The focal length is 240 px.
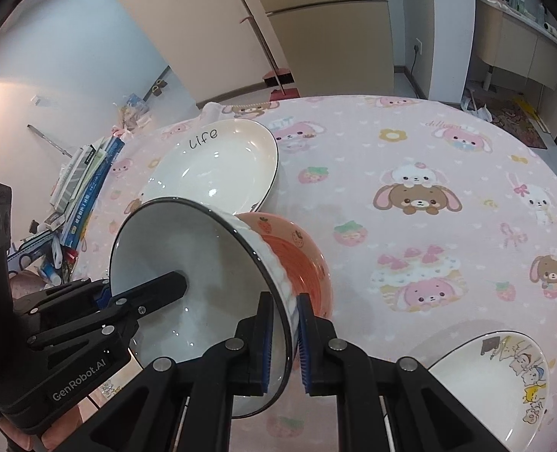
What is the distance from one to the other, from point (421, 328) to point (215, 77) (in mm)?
1873

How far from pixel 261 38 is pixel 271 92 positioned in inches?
18.42

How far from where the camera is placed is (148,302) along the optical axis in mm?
114

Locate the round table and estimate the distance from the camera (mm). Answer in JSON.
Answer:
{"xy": [434, 156], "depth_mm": 220}

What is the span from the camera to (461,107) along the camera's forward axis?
0.983 meters

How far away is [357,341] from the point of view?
0.572 ft

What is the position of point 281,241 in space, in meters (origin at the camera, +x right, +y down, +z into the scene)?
(0.002, 0.011, 0.169)

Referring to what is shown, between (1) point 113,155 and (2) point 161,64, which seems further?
(2) point 161,64

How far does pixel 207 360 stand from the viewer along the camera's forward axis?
0.213 ft

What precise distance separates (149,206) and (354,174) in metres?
0.204

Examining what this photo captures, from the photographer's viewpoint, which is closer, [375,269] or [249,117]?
[375,269]

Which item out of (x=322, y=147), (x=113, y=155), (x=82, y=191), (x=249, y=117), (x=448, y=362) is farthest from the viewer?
(x=113, y=155)

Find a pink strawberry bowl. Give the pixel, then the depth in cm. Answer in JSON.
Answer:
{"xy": [304, 266], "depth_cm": 16.3}

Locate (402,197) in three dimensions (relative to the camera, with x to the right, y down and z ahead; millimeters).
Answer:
(126, -30, 214)

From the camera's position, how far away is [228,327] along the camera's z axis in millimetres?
138

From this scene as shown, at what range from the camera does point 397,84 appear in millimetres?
1230

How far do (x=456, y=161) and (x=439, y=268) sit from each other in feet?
0.441

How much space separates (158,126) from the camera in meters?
1.932

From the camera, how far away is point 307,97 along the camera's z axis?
1.054 feet
